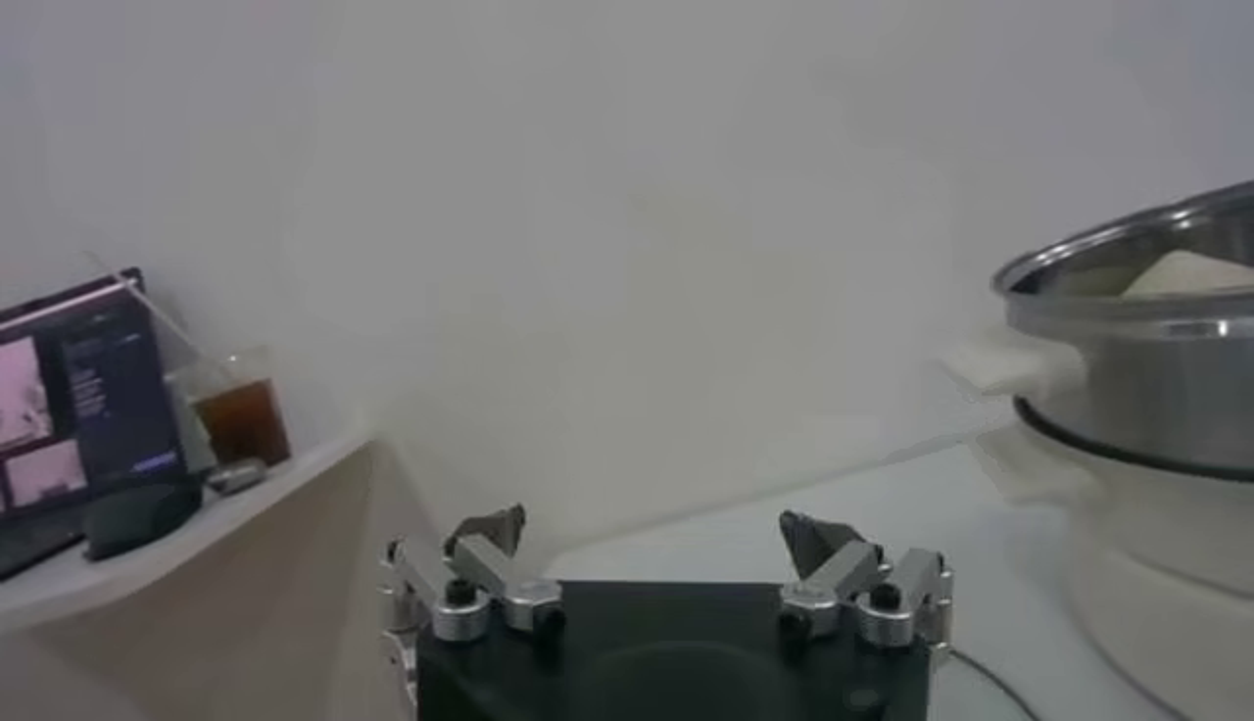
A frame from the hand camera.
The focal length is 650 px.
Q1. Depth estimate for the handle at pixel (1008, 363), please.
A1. I'd estimate 298 millimeters.

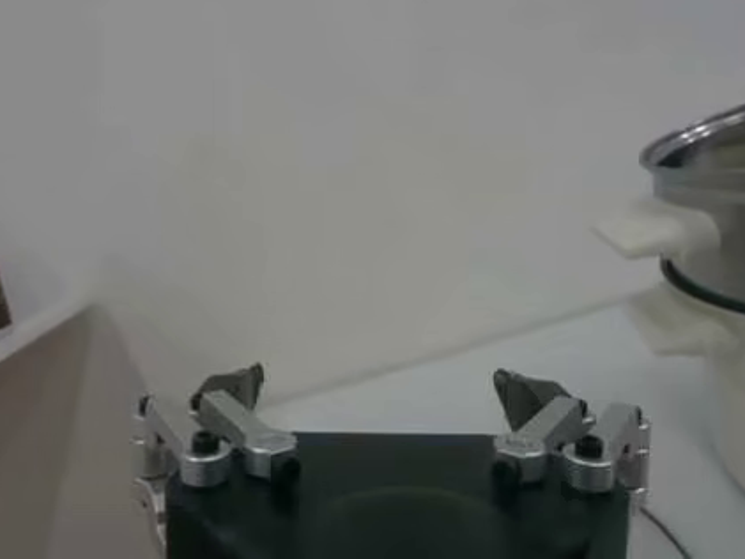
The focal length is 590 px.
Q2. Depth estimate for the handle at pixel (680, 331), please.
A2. I'd estimate 312 millimeters.

